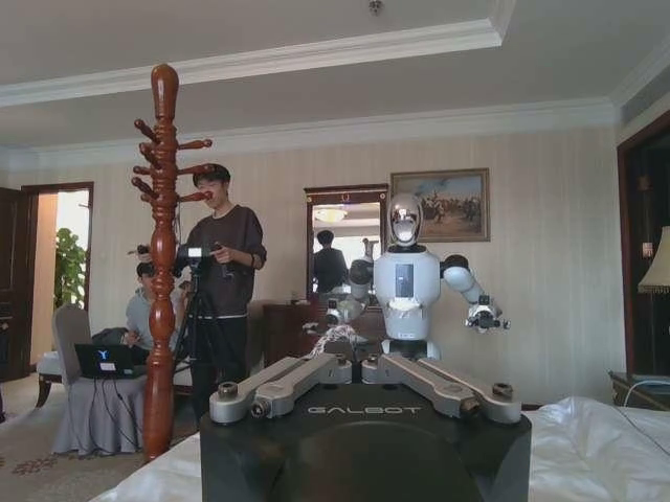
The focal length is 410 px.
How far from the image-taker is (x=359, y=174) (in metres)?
3.650

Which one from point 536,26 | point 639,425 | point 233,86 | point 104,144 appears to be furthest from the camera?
point 104,144

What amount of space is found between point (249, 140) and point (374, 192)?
4.383ft

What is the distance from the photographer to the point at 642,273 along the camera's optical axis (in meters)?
2.972

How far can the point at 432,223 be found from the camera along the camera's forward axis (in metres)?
3.451

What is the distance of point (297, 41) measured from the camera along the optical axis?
104.98 inches

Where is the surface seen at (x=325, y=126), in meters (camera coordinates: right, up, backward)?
(-0.046, 1.173, -3.748)

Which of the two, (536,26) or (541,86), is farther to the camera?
(541,86)

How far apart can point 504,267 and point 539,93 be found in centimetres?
137.6

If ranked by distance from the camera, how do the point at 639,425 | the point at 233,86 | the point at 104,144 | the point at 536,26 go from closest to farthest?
the point at 639,425 → the point at 536,26 → the point at 233,86 → the point at 104,144

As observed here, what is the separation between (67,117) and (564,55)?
3.962m

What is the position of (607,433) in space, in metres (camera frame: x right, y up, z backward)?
(0.737, -0.477, -1.079)

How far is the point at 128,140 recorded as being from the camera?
4214 millimetres

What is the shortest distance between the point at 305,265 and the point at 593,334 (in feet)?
7.790

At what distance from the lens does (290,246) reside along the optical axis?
3.753m

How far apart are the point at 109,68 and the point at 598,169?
380.6 centimetres

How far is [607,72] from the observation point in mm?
2836

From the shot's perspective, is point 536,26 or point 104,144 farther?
point 104,144

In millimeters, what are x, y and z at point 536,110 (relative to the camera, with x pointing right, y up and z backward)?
(1688, 1179, -3332)

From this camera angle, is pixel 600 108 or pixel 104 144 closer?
pixel 600 108

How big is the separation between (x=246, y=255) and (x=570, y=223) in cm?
256.1

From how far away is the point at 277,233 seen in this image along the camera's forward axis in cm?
378.9

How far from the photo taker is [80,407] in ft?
8.212
